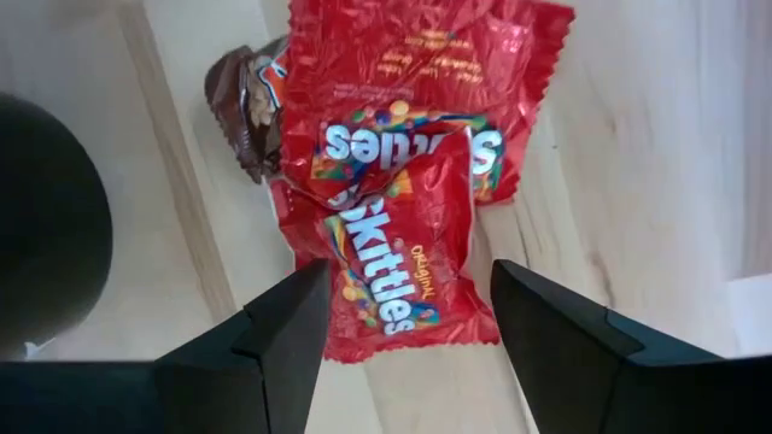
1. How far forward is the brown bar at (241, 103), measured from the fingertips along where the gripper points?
3.6 cm more.
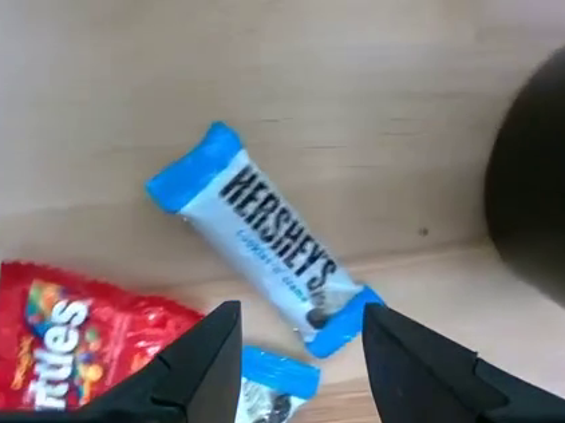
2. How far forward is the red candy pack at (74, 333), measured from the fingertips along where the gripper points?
3.0 cm more.
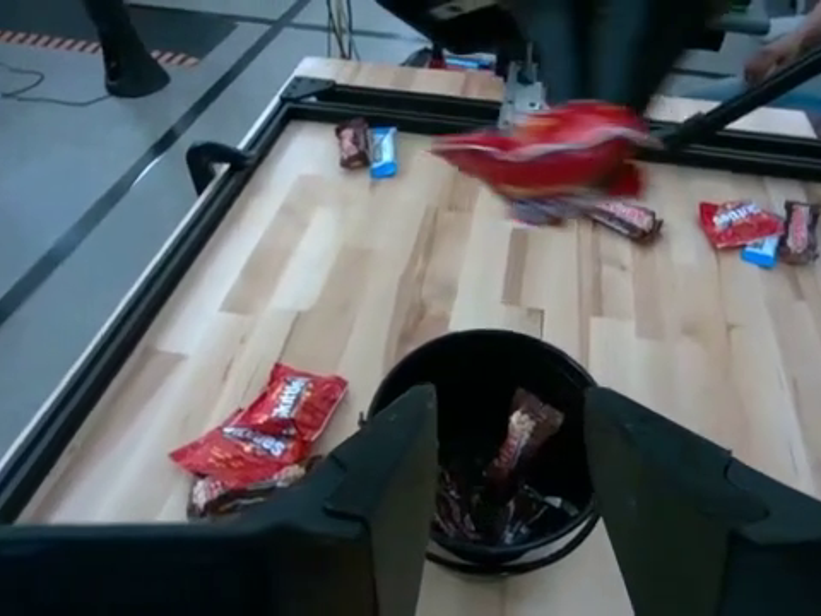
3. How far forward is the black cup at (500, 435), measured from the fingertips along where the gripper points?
26.6 cm more.
